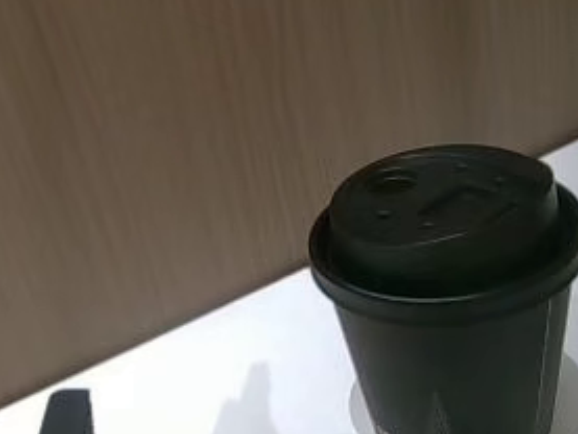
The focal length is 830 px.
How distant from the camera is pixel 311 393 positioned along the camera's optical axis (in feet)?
1.212

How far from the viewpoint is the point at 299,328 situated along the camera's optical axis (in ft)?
1.360

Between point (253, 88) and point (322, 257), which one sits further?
point (253, 88)

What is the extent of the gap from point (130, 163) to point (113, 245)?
0.041m

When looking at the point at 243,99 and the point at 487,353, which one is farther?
the point at 243,99

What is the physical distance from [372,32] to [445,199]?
20.1 centimetres

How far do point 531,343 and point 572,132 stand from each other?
30.9cm

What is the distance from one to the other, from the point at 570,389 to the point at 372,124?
0.568 feet

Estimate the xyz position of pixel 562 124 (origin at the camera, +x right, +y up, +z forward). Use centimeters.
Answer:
(16.6, 5.6, 51.7)

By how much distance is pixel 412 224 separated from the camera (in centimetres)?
23.4

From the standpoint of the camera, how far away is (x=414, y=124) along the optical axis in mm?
457

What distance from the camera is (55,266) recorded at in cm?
38.0

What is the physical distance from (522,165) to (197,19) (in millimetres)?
177

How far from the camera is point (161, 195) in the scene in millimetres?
395

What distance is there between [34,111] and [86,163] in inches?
1.35

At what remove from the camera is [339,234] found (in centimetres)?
23.9

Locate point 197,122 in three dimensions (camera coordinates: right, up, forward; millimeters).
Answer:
(-44, 45, 391)

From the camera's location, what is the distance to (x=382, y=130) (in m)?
0.448

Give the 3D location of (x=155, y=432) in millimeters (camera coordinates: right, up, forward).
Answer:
(-60, -97, 365)

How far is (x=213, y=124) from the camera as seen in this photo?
39.6cm
